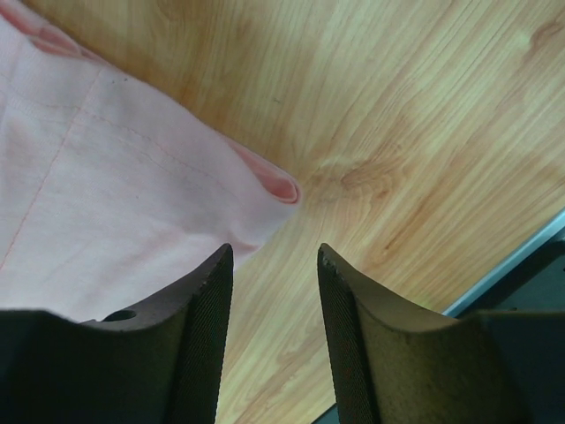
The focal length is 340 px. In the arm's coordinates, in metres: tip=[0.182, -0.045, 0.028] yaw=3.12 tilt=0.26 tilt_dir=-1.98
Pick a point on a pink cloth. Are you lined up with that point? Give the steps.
Pink cloth: pixel (122, 190)
Where the gripper would land: (272, 233)
Gap right in the image ≈ -0.059 m
Gap up in the image ≈ 0.033 m
Image right, in the arm's axes = (cos(yaw), sin(yaw)) = (cos(3.12), sin(3.12)) = (-1.000, 0.022)
Image up, in the arm's axes = (-sin(yaw), cos(yaw)) = (-0.022, -1.000)
Move = gap right * image right + gap up * image up = -0.059 * (-1.000, 0.022) + 0.033 * (-0.022, -1.000) = (0.058, -0.034) m
Goal = tip + move = (0.182, -0.045) + (0.058, -0.034) = (0.240, -0.079) m
Length of the move = sqrt(0.058^2 + (-0.034)^2) = 0.067 m
Lined up (within 0.02 m)? 0.067 >= 0.02, so no
